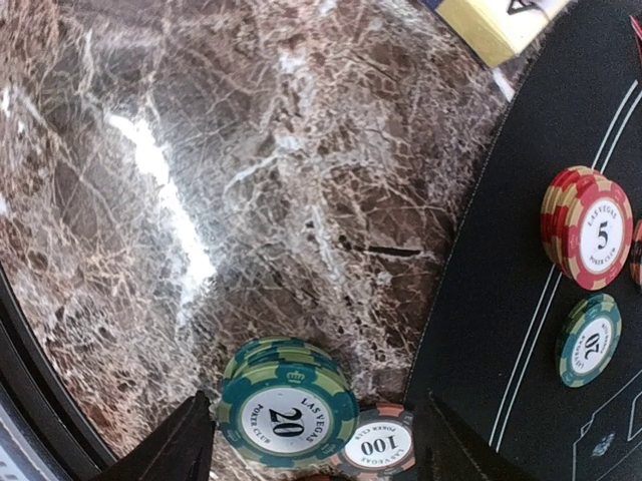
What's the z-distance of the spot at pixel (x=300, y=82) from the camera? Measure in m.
I'd estimate 0.096 metres.
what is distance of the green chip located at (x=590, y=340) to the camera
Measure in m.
About 0.106 metres from the camera.
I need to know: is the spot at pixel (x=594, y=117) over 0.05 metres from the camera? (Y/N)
Y
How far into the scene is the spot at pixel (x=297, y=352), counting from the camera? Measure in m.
0.100 metres.
